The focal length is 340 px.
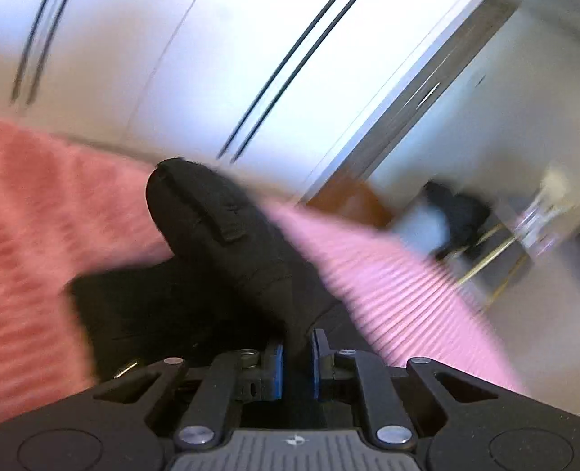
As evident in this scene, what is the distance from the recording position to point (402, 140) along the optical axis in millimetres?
2545

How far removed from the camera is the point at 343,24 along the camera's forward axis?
1.017m

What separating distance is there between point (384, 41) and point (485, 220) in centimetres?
127.3

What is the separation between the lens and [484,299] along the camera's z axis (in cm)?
171.6

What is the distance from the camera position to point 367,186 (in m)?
2.683

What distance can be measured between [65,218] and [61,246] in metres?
0.036

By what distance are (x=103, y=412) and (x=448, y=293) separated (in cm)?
73.1

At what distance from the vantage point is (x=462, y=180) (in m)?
2.108

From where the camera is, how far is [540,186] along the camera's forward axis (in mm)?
1451

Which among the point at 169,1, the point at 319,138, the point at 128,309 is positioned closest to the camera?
the point at 128,309

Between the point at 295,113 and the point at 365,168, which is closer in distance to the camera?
the point at 295,113

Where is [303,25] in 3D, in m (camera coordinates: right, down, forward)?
(0.041, -0.710, 0.986)

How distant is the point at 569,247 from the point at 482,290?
2.085ft

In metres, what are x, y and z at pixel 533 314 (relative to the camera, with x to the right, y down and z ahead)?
(1.449, 0.440, 1.589)

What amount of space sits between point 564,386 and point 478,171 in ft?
4.947

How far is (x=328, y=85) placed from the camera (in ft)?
3.929

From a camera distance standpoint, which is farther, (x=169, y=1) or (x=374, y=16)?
(x=374, y=16)

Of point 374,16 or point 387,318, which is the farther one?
point 374,16

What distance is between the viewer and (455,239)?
179.0cm

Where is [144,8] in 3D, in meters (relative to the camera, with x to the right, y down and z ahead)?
(-0.429, -0.682, 0.767)

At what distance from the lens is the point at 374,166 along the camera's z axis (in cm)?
269.4

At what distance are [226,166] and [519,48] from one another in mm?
2380

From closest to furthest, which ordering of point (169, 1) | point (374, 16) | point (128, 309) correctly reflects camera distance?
point (128, 309)
point (169, 1)
point (374, 16)
